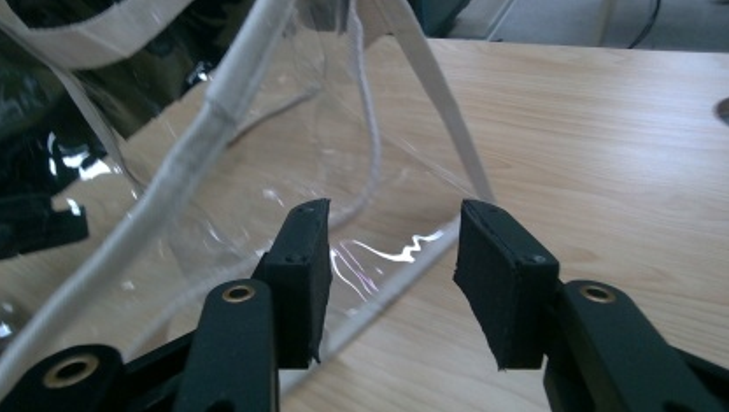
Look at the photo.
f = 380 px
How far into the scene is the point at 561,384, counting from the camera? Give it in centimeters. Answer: approximately 6.7 centimeters
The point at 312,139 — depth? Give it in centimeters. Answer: approximately 36.6 centimeters
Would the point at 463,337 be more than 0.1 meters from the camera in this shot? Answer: yes
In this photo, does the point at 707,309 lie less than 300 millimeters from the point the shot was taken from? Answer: yes
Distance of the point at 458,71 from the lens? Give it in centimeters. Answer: approximately 39.2 centimeters
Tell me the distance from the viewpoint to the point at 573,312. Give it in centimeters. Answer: approximately 6.4 centimeters
